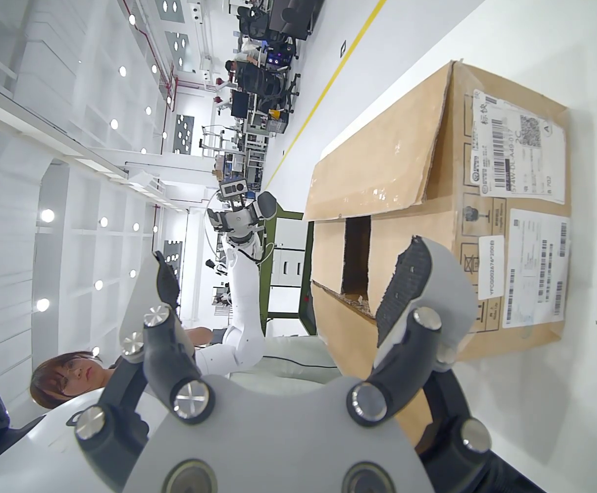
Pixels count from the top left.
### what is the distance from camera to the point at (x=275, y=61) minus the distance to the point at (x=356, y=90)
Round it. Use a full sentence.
The additional distance from the camera to the point at (x=275, y=61), beyond the point at (x=356, y=90), is 1.9 m.

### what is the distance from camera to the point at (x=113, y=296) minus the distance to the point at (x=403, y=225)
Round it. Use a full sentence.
The additional distance from the camera to the point at (x=113, y=296), beyond the point at (x=403, y=225), is 5.4 m.

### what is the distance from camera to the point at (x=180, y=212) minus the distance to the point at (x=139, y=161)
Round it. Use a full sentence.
The additional distance from the camera to the point at (x=180, y=212), beyond the point at (x=139, y=161), is 1.7 m.

